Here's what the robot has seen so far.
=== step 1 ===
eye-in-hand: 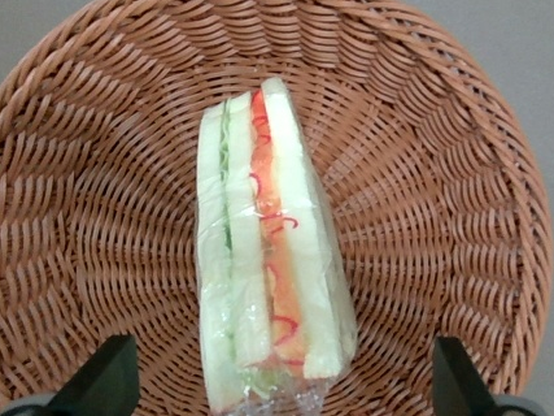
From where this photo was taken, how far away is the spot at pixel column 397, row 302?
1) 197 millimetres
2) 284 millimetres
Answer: 2
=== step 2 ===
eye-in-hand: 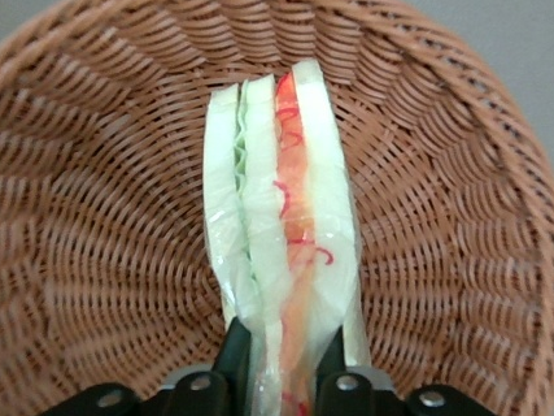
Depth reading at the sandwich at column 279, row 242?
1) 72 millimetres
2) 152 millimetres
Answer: 2
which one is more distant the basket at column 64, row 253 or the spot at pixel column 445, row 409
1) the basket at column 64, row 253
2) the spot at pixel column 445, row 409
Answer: 1
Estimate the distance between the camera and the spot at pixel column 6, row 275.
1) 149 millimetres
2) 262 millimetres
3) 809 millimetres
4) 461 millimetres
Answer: 2
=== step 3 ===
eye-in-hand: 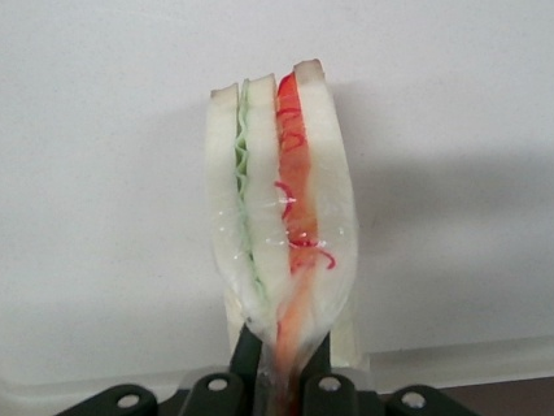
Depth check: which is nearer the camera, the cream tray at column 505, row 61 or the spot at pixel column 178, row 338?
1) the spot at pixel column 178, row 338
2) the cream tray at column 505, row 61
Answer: 2
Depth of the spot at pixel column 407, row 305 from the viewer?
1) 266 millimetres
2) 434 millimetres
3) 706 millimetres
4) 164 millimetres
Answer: 1
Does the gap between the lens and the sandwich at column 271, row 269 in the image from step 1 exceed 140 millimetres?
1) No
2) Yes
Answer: 2
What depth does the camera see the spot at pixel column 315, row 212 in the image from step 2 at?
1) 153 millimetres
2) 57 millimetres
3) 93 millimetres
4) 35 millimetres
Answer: 1
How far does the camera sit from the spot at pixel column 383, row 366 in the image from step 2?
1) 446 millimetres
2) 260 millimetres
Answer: 2
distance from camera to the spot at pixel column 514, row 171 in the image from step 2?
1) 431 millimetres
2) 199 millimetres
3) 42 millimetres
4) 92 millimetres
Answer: 2
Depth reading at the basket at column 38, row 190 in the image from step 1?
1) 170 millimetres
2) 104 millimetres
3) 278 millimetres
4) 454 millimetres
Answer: 3
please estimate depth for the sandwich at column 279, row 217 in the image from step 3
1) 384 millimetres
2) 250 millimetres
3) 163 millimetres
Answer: 3
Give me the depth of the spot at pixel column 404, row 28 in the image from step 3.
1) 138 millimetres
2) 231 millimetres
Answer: 2
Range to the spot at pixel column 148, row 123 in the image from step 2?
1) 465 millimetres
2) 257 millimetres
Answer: 2
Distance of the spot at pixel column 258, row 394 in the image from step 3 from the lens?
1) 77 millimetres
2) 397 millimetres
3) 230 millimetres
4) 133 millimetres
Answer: 4
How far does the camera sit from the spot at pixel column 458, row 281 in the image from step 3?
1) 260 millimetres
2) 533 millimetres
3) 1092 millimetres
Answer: 1
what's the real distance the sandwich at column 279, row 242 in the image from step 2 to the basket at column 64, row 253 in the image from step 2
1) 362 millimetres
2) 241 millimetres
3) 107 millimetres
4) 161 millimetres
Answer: 4
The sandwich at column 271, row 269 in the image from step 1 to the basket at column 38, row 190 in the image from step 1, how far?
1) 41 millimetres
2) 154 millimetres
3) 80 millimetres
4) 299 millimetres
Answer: 2
